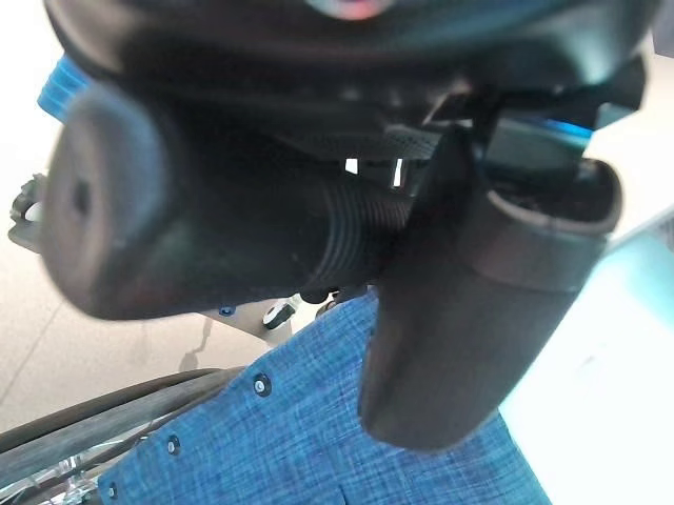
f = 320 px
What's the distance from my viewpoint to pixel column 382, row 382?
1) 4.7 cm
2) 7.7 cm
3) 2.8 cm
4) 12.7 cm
2
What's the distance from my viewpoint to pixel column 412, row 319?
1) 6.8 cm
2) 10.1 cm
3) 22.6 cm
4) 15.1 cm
1
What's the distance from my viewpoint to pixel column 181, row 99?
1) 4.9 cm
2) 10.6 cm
1
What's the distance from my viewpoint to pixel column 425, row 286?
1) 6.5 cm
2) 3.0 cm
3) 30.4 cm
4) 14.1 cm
1
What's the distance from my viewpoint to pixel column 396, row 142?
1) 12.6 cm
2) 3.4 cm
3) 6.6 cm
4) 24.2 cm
3
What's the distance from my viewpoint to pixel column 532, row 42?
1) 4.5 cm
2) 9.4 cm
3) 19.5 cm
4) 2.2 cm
1
